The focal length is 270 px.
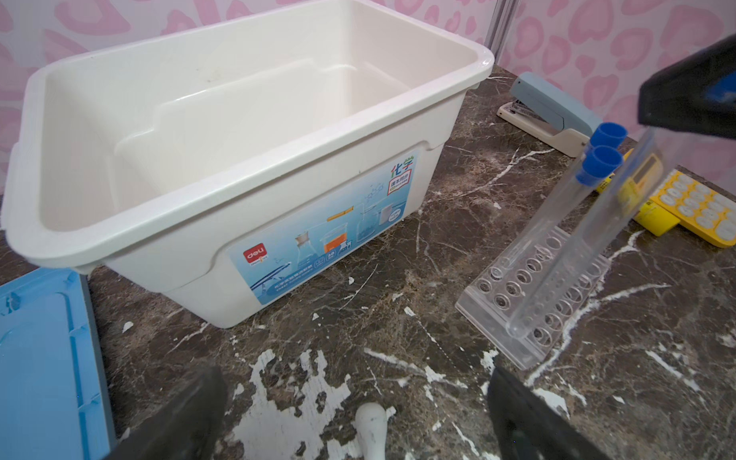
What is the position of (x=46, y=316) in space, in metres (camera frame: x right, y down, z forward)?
(-0.329, 0.082, 0.256)

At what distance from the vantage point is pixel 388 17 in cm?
28.7

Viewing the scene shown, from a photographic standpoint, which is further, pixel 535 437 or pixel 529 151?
pixel 529 151

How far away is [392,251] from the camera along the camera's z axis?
0.318 metres

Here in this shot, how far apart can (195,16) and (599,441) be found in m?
0.640

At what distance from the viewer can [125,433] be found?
209 mm

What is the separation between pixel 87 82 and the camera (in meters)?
0.227

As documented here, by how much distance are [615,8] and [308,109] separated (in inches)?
21.68

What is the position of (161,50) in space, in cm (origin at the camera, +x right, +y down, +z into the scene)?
(-20.1, -16.3, 24.9)

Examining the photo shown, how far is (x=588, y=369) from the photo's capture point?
251 mm

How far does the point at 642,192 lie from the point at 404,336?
0.642 ft

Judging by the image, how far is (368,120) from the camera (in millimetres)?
167

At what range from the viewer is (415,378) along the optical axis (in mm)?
241

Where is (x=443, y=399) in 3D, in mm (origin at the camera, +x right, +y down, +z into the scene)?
(63, 134, 232)

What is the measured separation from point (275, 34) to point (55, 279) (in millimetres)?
354

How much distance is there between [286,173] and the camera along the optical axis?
0.163m

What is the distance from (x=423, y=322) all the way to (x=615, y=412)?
0.163 meters

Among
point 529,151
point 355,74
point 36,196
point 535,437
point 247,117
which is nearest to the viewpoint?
point 535,437

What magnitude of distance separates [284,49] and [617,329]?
17.74 inches

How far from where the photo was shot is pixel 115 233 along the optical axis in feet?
0.371

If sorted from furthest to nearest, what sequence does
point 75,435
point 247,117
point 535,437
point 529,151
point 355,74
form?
point 529,151 → point 355,74 → point 247,117 → point 75,435 → point 535,437

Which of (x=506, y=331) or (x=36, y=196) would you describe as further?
(x=506, y=331)

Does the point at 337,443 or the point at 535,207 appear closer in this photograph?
the point at 337,443
